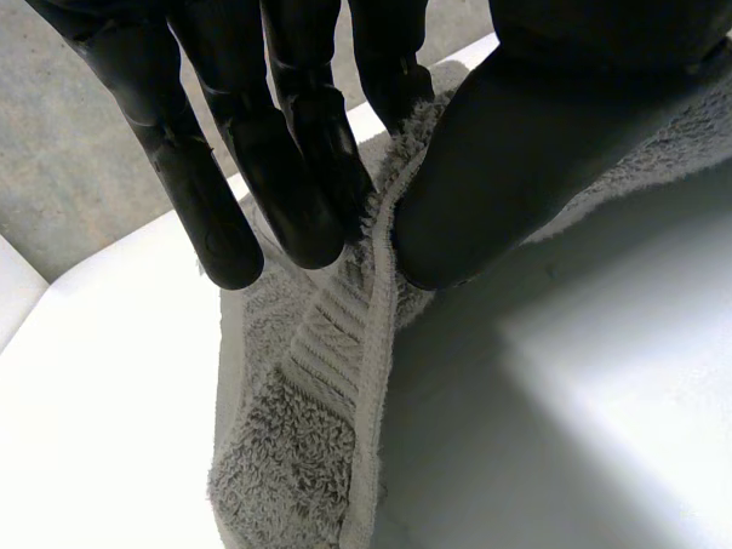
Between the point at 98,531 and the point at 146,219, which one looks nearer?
the point at 98,531

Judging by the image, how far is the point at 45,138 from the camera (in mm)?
572

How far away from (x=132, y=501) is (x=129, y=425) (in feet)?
0.18

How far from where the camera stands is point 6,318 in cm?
51.3

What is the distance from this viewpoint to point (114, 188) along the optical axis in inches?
24.22

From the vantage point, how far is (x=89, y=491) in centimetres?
25.1

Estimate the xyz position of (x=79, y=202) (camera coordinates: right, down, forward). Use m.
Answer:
(-0.369, -0.092, 0.611)

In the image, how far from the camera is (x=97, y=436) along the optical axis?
282 millimetres

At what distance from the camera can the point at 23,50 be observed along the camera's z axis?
53.2 cm

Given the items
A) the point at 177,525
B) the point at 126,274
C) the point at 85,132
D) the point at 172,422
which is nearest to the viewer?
the point at 177,525

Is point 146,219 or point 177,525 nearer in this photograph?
point 177,525

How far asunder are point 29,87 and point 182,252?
29.2 cm

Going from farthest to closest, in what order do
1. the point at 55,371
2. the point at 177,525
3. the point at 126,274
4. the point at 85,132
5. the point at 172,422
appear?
the point at 85,132 > the point at 126,274 > the point at 55,371 > the point at 172,422 > the point at 177,525

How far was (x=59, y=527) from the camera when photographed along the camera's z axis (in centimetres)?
23.8

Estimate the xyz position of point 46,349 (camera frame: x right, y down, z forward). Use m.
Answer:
(-0.285, 0.067, 0.423)

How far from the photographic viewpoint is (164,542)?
21.1cm

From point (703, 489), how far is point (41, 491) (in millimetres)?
315

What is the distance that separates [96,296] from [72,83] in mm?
266

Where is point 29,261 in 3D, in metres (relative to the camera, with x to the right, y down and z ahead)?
(-0.436, -0.017, 0.615)

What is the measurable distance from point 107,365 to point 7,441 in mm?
74

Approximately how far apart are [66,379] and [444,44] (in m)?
0.60

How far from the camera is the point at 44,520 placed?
0.25 m
